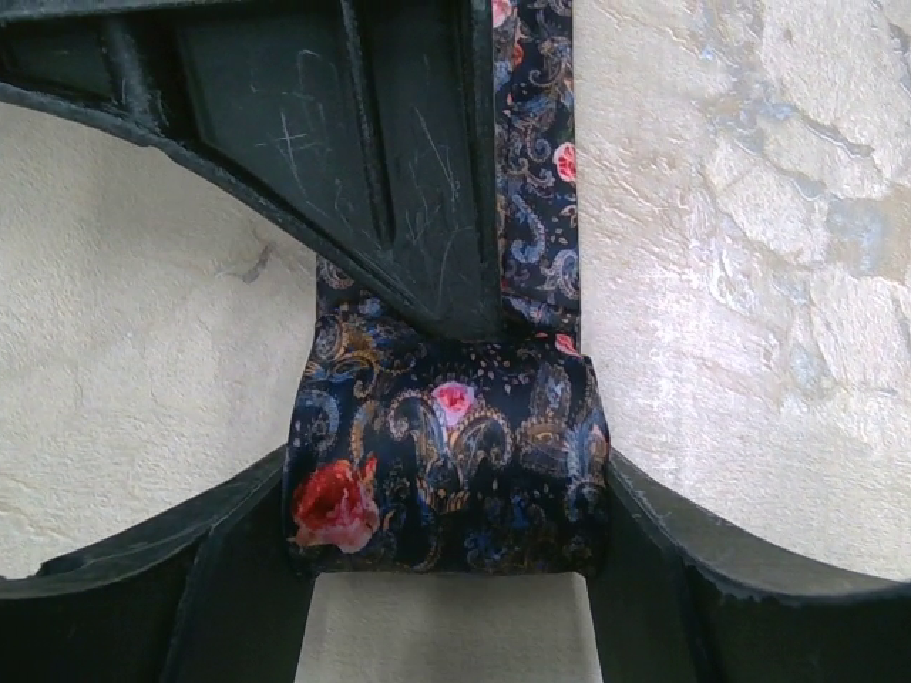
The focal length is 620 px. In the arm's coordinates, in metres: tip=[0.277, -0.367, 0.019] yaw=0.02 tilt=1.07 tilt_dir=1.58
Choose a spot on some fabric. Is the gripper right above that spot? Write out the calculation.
Fabric: at (446, 458)
Where the gripper would land: (451, 444)
Error right in the picture ≈ 0.000 m
Error up in the picture ≈ -0.005 m
Picture right, in the arm's axes = (cos(yaw), sin(yaw)) = (cos(0.02), sin(0.02)) = (1.000, 0.020)
Picture up, in the arm's axes = (-sin(yaw), cos(yaw)) = (-0.020, 1.000)
Move = error right · picture right + error up · picture up = 0.000 · (1.000, 0.020) + (-0.005) · (-0.020, 1.000) = (0.000, -0.005) m
Target = tip + move = (0.277, -0.367) + (0.000, -0.005) = (0.277, -0.372) m
Length of the move = √(0.000² + (-0.005)²) = 0.005 m
Lined up (within 0.02 m)? 0.005 < 0.02, so yes
